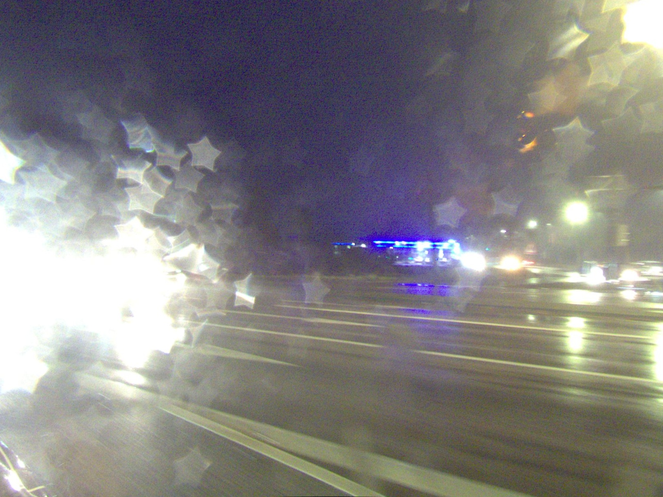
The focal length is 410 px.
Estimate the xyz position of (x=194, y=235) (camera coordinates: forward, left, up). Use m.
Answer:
(51.48, 17.08, 1.61)

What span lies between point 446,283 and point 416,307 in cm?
1911

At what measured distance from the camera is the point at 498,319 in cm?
934

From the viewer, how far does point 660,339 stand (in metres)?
7.38

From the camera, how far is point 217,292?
17085 millimetres

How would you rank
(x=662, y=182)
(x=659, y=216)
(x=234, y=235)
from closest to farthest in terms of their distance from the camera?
(x=662, y=182) < (x=234, y=235) < (x=659, y=216)

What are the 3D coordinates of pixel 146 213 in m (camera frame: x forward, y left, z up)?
(58.03, 25.99, 4.70)

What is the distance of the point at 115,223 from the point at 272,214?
22693mm

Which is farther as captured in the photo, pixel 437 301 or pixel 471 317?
pixel 437 301

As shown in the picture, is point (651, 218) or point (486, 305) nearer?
point (486, 305)

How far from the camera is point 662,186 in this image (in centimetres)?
2205

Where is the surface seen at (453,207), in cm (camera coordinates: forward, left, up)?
(3319, -980, 323)

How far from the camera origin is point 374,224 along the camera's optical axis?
6658cm

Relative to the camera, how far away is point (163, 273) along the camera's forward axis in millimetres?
12092

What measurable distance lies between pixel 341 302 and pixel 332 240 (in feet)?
76.5

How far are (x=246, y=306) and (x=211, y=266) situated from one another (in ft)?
94.4

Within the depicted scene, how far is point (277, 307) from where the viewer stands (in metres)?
11.1

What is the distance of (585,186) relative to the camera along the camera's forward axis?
23465 mm

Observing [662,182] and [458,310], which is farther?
[662,182]

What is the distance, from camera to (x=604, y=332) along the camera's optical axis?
312 inches

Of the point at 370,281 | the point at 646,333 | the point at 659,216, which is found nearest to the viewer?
the point at 646,333

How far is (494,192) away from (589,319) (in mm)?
30923

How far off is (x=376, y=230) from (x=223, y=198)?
26.4m
